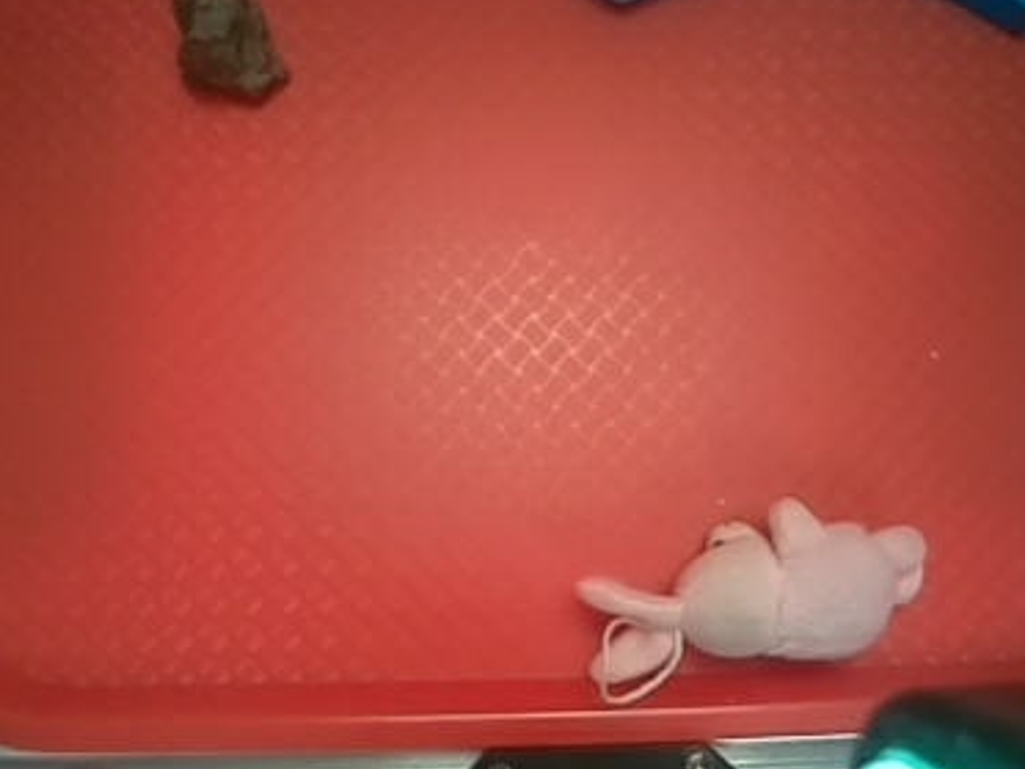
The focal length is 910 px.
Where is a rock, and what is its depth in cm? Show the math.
Location: (227, 39)
Opposite edges: (177, 56), (266, 20)
Span in pixels = √((266 - 177)² + (56 - 20)²) = 96 px
Actual span ≈ 2.9 cm
Depth = focal length · actual span / span in pixels = 910 · 2.9 / 96 = 27.5 cm
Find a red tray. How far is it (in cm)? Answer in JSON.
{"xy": [513, 326], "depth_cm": 28.5}
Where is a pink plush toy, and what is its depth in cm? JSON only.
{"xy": [781, 593], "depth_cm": 26.0}
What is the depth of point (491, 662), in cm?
27.9
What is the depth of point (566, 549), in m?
0.281
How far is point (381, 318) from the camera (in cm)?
28.4
